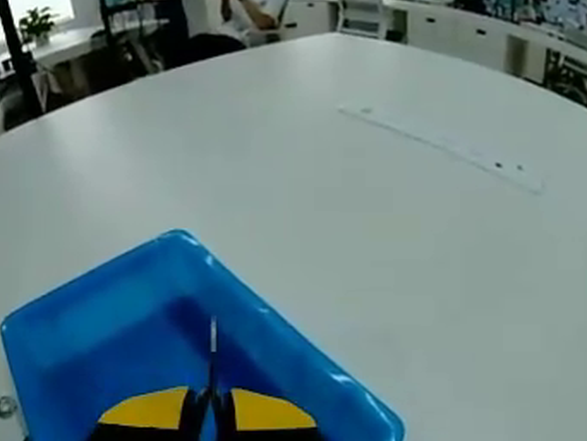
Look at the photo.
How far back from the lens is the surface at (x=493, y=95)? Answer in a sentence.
The distance between the lens and the surface at (x=493, y=95) is 60.5 centimetres.
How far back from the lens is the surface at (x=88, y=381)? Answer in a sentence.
The distance between the lens and the surface at (x=88, y=381) is 17.1 centimetres.
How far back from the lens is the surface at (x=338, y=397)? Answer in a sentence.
The distance between the lens and the surface at (x=338, y=397) is 13.6 centimetres.
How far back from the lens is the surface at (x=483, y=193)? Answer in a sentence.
The distance between the lens and the surface at (x=483, y=193) is 33.6 centimetres.
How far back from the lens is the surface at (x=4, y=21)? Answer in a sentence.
The distance between the lens and the surface at (x=4, y=21) is 53.9 centimetres.
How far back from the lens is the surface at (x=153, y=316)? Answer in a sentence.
The distance between the lens and the surface at (x=153, y=316) is 20.9 centimetres.
